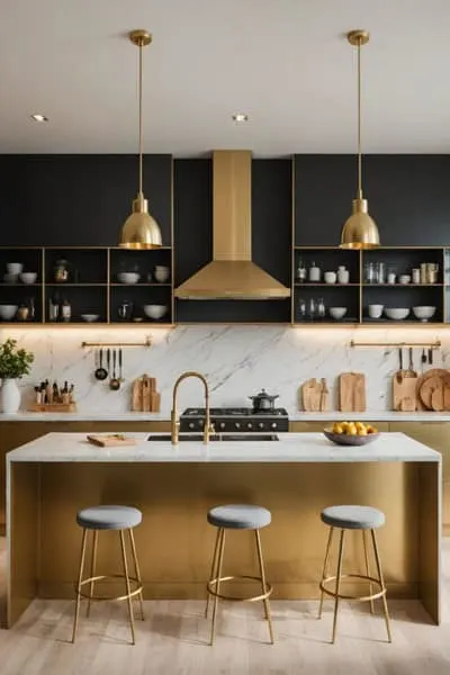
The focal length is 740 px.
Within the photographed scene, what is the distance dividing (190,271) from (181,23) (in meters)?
2.75

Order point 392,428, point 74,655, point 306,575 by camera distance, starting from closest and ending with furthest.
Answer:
1. point 74,655
2. point 306,575
3. point 392,428

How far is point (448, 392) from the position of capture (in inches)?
236

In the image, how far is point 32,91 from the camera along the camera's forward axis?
174 inches

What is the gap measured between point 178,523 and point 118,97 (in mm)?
2552

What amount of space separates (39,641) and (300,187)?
3849mm

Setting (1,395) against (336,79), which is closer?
(336,79)

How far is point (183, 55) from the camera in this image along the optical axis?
12.6 feet

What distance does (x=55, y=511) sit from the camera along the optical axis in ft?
13.3

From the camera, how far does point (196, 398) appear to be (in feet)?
20.1

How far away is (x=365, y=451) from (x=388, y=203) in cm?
278

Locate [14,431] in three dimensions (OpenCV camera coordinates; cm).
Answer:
(-157, 70, 553)

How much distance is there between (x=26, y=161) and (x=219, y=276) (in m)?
1.83

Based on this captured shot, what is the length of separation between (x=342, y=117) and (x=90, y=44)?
6.10 feet

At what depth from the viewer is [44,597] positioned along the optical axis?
13.2ft

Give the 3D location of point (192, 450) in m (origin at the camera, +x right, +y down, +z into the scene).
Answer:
(-0.16, 0.58, 3.79)

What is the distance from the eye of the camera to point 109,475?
13.2 feet

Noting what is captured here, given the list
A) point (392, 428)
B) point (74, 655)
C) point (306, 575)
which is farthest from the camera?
point (392, 428)

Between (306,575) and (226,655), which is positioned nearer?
(226,655)

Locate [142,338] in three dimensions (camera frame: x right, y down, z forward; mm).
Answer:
(-686, 5, 6141)

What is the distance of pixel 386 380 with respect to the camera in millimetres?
6102

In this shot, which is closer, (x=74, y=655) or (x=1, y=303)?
(x=74, y=655)

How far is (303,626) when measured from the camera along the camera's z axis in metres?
3.71
